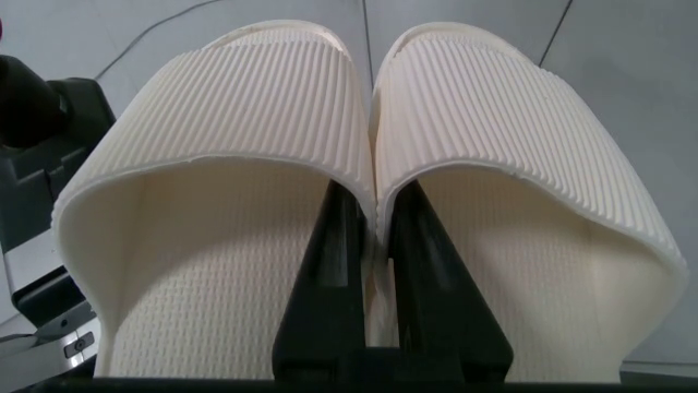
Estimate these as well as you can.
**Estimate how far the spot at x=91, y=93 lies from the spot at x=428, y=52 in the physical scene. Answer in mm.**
447

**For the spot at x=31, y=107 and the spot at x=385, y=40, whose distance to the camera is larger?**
spot at x=385, y=40

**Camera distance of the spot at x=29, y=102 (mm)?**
371

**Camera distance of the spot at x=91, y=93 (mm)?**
423

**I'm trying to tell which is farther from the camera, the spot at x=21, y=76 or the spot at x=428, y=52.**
spot at x=21, y=76

